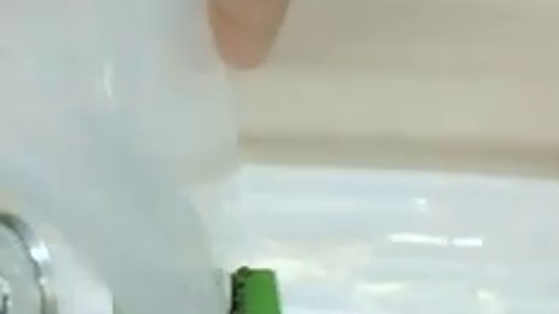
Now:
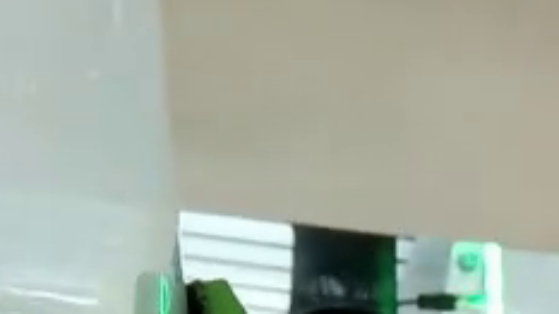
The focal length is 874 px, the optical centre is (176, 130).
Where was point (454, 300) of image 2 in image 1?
out of view
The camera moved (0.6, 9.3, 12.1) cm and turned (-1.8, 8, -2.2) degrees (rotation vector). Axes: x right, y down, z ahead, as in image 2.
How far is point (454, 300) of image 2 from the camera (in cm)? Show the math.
Same point in image 1: out of view, so can't triangulate
Depth by eye ~ 60.6 cm
